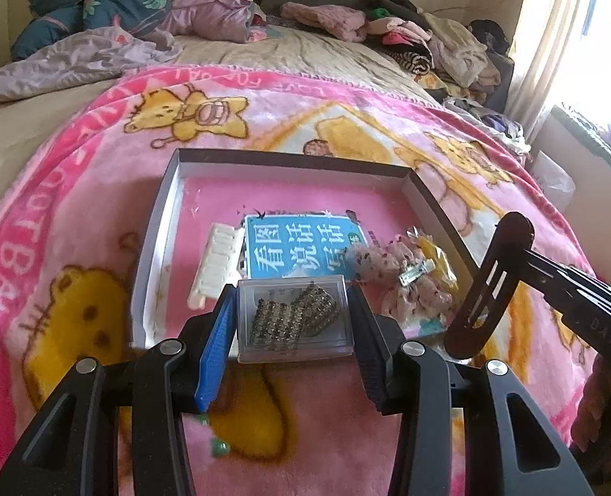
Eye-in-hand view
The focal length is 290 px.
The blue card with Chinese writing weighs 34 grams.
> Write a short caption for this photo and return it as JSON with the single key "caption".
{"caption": "A gripper holds a small clear case above a shallow box of items on a pink blanket"}
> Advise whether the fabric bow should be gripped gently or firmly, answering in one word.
Gently
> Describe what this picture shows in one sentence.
Black gripper jaws hold a small clear case in front of a shallow, pink-lined box containing a blue card with Chinese writing, a white object and a patterned fabric bow, all on a bed with a pink cartoon blanket.
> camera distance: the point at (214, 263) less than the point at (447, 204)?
Yes
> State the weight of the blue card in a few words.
34 grams
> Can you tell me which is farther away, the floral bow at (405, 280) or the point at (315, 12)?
The point at (315, 12)
